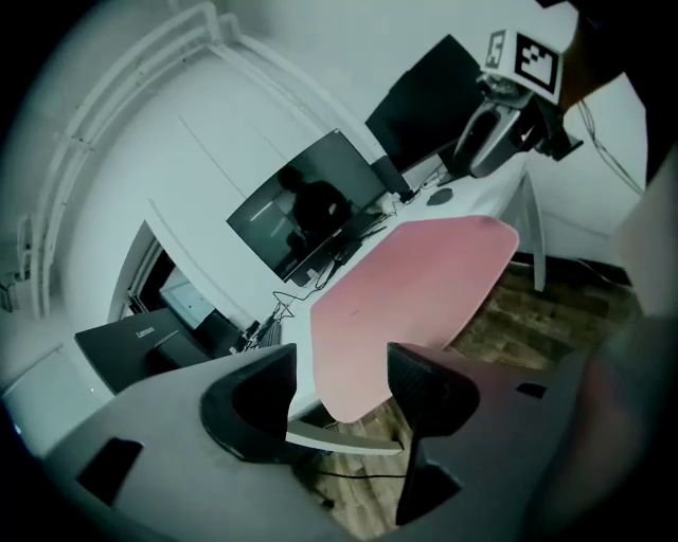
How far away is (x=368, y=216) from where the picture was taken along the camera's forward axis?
0.771 m

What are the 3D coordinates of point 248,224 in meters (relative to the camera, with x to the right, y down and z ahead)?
(-0.378, -0.180, 0.583)

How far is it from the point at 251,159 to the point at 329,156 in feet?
1.603

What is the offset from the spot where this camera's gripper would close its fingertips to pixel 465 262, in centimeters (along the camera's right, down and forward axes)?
(19.0, -6.5, 11.1)

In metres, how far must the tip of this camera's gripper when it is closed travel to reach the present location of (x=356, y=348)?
0.161

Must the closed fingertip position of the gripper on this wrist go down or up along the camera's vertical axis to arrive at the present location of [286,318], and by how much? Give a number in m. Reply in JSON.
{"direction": "down", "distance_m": 0.152}

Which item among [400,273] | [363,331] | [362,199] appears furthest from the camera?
[362,199]

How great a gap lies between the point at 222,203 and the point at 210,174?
0.681 ft

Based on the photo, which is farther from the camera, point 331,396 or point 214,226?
point 214,226

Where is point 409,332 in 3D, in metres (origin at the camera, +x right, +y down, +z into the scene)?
(0.094, 0.089, 0.205)

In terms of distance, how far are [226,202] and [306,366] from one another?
2.974 ft

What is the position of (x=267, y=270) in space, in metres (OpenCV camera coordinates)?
(-0.412, 0.007, 0.840)

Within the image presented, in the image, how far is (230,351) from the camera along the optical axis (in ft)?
2.448

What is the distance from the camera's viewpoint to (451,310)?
0.600ft

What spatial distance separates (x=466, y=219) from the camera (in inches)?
11.45

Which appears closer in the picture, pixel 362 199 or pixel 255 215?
pixel 255 215

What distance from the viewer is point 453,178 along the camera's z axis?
49.4 centimetres

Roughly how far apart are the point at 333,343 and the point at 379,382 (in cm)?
14.1

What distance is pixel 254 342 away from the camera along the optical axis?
24.43 inches

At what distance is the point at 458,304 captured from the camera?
0.182m

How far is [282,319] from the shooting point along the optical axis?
666mm

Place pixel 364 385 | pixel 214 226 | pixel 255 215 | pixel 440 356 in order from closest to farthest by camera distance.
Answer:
pixel 440 356 → pixel 364 385 → pixel 255 215 → pixel 214 226

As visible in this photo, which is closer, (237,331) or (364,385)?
(364,385)

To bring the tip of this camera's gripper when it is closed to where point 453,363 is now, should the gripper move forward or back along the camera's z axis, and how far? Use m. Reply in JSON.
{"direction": "back", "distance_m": 0.057}

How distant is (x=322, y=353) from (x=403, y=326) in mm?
171

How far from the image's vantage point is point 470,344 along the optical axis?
0.692 m

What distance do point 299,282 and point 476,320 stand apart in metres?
1.031
